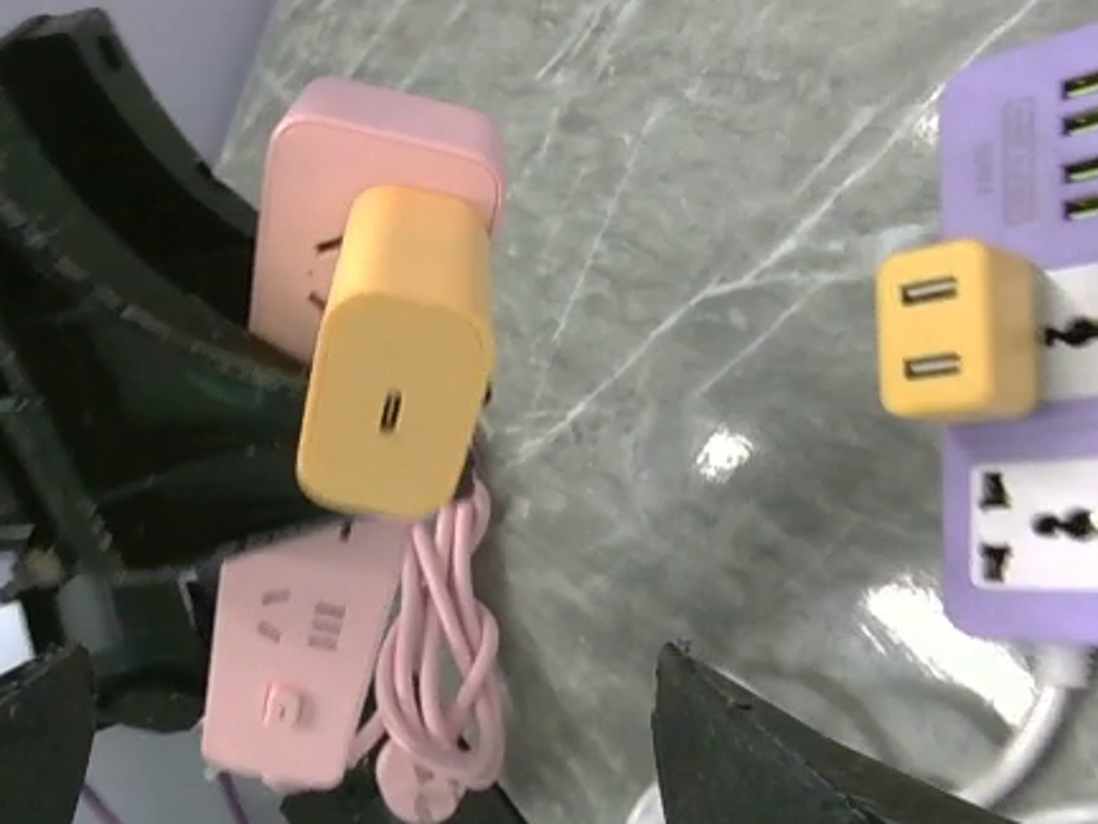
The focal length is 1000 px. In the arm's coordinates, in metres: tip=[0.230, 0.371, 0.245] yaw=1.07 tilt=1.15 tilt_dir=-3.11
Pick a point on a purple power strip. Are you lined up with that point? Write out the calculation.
Purple power strip: at (1007, 108)
Spot straight below the gripper: (960, 624)
Error right in the picture ≈ 0.025 m
Error up in the picture ≈ 0.139 m
Picture right, in the arm's axes = (cos(yaw), sin(yaw)) = (cos(1.07), sin(1.07)) = (0.480, 0.877)
Picture up, in the arm's axes = (-sin(yaw), cos(yaw)) = (-0.877, 0.480)
Move = error right × picture right + error up × picture up = 0.025 × (0.480, 0.877) + 0.139 × (-0.877, 0.480) = (-0.110, 0.089) m
New position = tip + move = (0.230, 0.371) + (-0.110, 0.089) = (0.120, 0.460) m
Length of the move = √((-0.110)² + 0.089²) = 0.141 m
Lined up (within 0.02 m)? 0.141 ≥ 0.02, so no
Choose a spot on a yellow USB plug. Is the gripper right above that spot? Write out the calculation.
Yellow USB plug: at (956, 301)
Spot straight below the gripper: (960, 624)
Error right in the picture ≈ 0.027 m
Error up in the picture ≈ 0.079 m
Picture right, in the arm's axes = (cos(yaw), sin(yaw)) = (cos(1.07), sin(1.07)) = (0.480, 0.877)
Picture up, in the arm's axes = (-sin(yaw), cos(yaw)) = (-0.877, 0.480)
Move = error right × picture right + error up × picture up = 0.027 × (0.480, 0.877) + 0.079 × (-0.877, 0.480) = (-0.056, 0.062) m
New position = tip + move = (0.230, 0.371) + (-0.056, 0.062) = (0.174, 0.433) m
Length of the move = √((-0.056)² + 0.062²) = 0.084 m
Lined up (within 0.02 m)? 0.084 ≥ 0.02, so no
